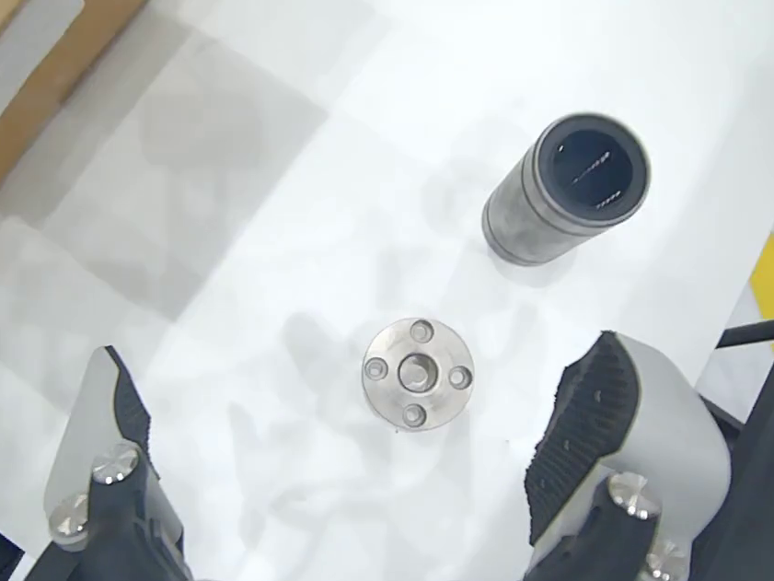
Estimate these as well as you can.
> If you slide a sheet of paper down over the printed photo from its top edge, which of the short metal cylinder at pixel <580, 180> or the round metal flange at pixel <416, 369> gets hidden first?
The short metal cylinder
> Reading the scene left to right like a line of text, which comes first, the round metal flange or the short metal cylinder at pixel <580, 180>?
The round metal flange
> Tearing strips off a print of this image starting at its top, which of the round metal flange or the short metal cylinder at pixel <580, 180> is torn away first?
The short metal cylinder
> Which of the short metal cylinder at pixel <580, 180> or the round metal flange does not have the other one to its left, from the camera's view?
The round metal flange
